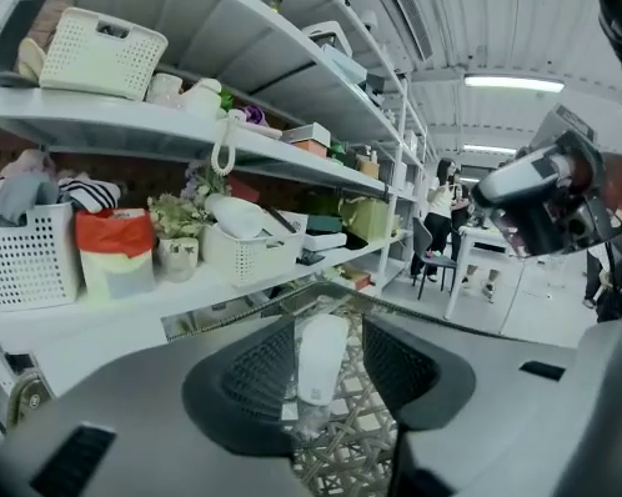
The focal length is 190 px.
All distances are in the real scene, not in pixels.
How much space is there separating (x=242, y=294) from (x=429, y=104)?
3849mm

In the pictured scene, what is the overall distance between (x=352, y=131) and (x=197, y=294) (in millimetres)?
1371

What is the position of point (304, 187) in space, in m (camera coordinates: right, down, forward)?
(-0.061, -0.479, 1.449)

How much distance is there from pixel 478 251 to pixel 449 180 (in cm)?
92.5

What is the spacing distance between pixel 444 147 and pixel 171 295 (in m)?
6.027

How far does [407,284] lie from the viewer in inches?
78.07

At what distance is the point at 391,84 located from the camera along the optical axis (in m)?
0.980

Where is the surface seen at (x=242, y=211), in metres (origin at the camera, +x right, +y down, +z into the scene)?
(-0.165, -0.086, 0.442)

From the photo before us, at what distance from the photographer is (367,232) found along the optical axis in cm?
115.0

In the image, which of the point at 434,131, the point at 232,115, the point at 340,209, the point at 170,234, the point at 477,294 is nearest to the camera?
the point at 232,115

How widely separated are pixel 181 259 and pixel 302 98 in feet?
3.113

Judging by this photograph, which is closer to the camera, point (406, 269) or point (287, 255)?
point (287, 255)

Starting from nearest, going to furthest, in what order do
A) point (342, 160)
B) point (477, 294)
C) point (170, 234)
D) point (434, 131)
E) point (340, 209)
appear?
point (170, 234), point (342, 160), point (340, 209), point (477, 294), point (434, 131)

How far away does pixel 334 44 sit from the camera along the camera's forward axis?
1.724 ft

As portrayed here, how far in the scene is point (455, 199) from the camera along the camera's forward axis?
1798mm

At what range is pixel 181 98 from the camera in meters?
0.340

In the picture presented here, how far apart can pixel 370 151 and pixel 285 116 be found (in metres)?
0.622

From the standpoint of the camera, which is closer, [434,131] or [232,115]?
[232,115]

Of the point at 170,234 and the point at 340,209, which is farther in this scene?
the point at 340,209

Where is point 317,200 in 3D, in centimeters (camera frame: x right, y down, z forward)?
(4.7, -35.6, 136.8)

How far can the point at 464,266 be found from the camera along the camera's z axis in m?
1.193

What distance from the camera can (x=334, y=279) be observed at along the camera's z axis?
2.571 feet

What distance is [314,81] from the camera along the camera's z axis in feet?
2.118
